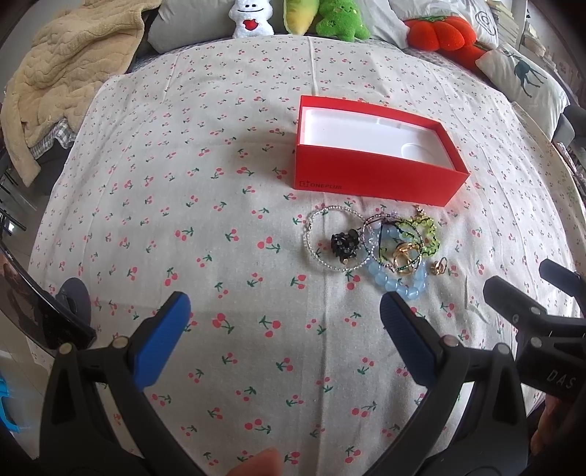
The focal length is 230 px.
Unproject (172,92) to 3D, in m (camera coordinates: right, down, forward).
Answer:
(-0.217, -0.270, 0.343)

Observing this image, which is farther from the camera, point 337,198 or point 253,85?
point 253,85

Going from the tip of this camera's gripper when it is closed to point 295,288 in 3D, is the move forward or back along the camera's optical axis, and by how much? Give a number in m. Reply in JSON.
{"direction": "forward", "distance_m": 0.040}

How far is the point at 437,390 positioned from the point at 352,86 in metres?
0.411

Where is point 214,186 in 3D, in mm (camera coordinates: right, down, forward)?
(-69, -45, 217)

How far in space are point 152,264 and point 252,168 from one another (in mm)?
138

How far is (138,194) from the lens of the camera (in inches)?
8.74

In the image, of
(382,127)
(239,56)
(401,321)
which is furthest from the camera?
(239,56)

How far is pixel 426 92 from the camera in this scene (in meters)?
0.327

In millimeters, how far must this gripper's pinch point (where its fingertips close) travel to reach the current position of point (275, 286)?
43

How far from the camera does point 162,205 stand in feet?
0.696

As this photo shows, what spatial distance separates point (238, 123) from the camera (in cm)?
27.2

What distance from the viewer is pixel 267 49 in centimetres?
34.9

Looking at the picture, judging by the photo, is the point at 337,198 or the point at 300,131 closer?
the point at 300,131

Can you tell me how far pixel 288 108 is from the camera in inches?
10.96

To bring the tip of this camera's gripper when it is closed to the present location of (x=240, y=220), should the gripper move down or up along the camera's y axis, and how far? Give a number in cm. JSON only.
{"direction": "up", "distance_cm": 4.4}

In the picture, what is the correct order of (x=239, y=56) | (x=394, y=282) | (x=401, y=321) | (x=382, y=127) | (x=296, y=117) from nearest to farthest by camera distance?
(x=401, y=321)
(x=394, y=282)
(x=382, y=127)
(x=296, y=117)
(x=239, y=56)

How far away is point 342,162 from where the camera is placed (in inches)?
7.11

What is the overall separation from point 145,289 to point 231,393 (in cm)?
11.6

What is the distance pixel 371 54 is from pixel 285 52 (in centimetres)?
18.3

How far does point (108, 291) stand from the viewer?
0.562 feet

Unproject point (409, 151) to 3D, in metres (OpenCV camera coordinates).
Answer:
(0.136, -0.085, 0.204)

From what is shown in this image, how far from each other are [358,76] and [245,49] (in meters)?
0.236

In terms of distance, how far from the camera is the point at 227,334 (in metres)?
0.151

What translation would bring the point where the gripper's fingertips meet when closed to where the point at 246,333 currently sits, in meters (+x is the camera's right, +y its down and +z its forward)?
(-0.027, 0.040, 0.020)

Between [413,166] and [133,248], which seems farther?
[133,248]

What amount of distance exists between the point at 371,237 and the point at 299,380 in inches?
5.31
